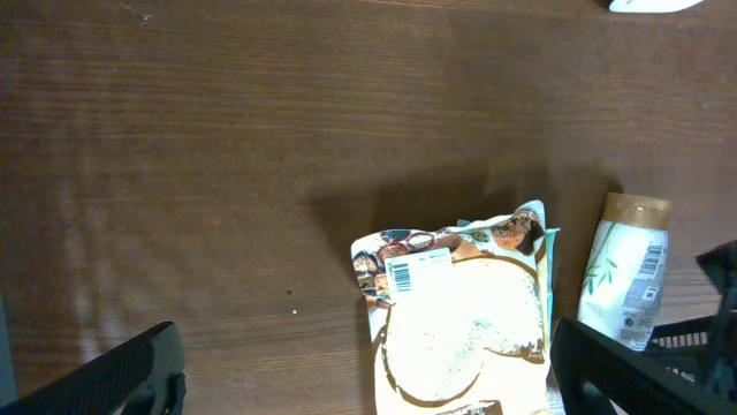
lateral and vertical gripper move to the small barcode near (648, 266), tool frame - right: 23.6 centimetres / down: 10.7 centimetres
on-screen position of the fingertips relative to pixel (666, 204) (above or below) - below
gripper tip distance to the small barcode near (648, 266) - 32.0 centimetres
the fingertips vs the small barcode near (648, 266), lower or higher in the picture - lower
